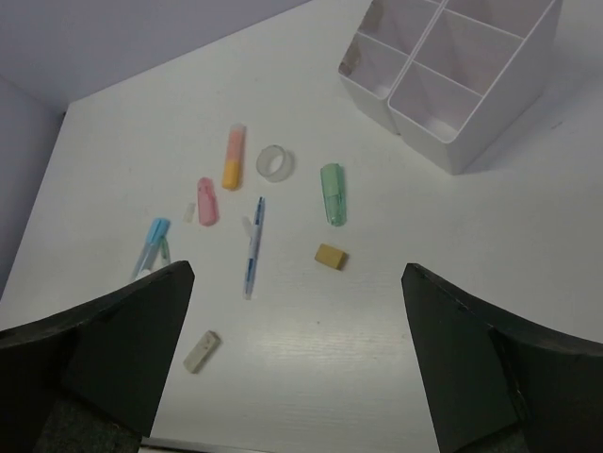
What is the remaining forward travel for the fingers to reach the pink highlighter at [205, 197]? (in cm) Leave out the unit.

31.1

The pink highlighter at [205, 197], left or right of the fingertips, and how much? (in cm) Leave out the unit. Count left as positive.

15.5

